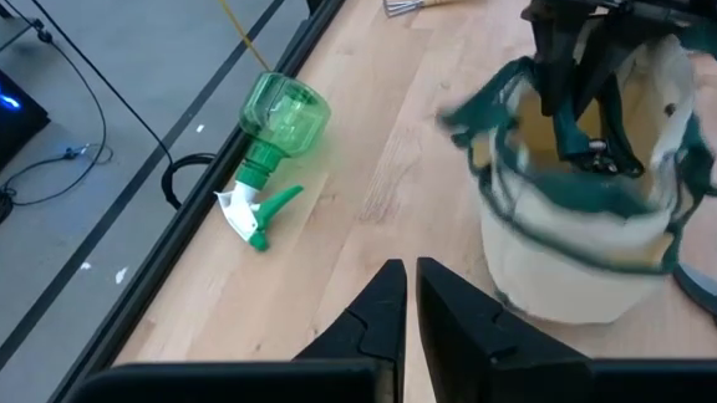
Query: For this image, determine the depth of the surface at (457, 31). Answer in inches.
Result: 21.1 inches.
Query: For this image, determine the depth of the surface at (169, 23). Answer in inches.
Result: 96.8 inches.
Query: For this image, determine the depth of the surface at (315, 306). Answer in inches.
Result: 13.9 inches.
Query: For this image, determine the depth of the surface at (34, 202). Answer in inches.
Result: 69.5 inches.
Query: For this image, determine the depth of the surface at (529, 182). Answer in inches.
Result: 8.3 inches.
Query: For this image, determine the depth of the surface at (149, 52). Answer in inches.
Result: 90.8 inches.
